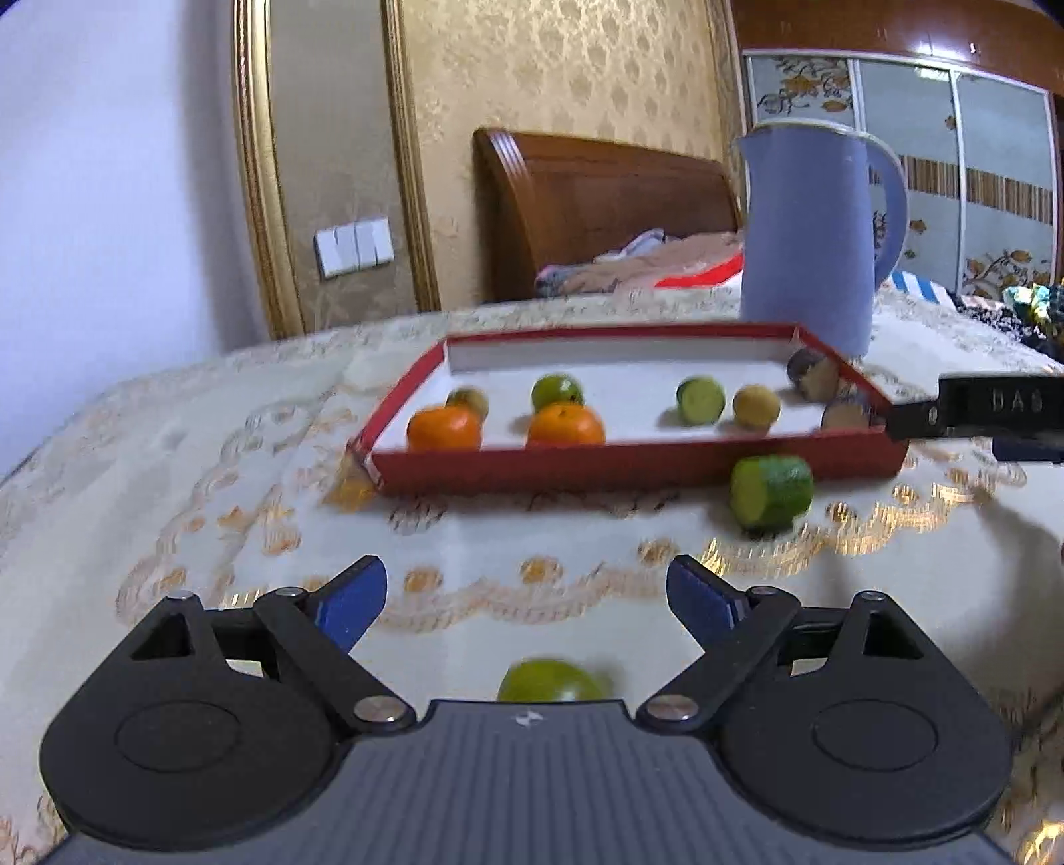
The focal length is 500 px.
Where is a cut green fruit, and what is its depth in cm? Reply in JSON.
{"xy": [700, 400], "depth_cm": 30.3}
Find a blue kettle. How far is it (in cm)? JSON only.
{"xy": [814, 233], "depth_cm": 37.9}
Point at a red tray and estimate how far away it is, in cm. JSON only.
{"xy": [639, 463], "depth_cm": 24.9}
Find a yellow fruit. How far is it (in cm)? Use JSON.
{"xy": [757, 406], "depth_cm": 29.0}
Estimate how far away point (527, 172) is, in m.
1.189
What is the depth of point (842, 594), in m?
0.177
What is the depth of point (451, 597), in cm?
20.6
